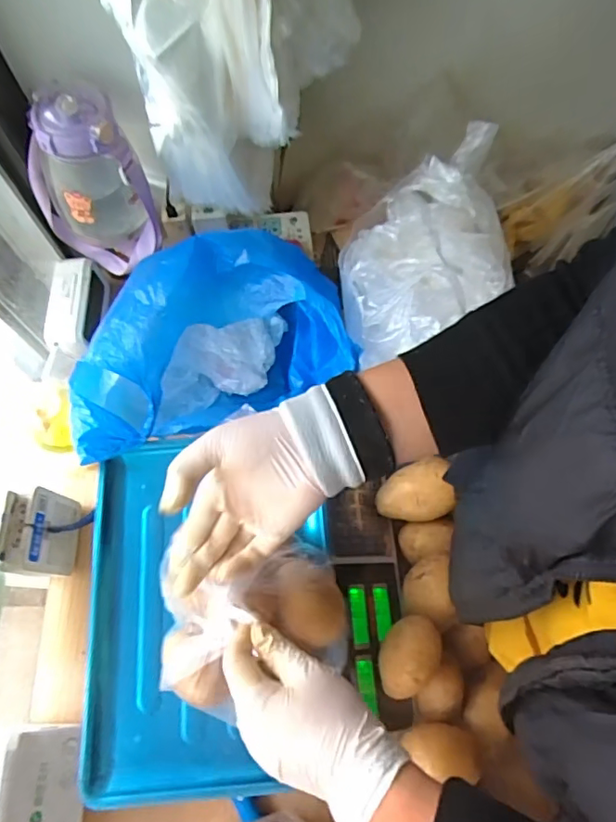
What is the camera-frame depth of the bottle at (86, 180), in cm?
64.8
